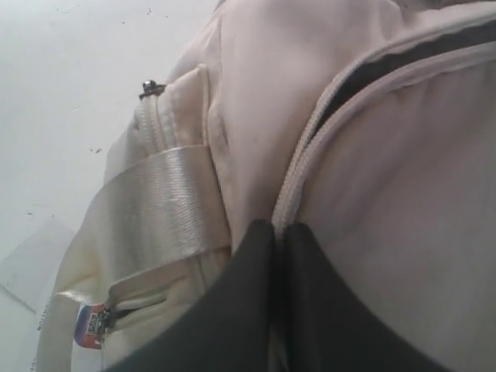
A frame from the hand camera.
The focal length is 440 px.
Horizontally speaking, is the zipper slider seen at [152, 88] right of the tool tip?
no
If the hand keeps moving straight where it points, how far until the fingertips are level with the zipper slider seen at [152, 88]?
Approximately 0.059 meters.
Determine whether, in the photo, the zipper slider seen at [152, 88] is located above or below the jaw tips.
Above.
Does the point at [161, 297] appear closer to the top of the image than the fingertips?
No.
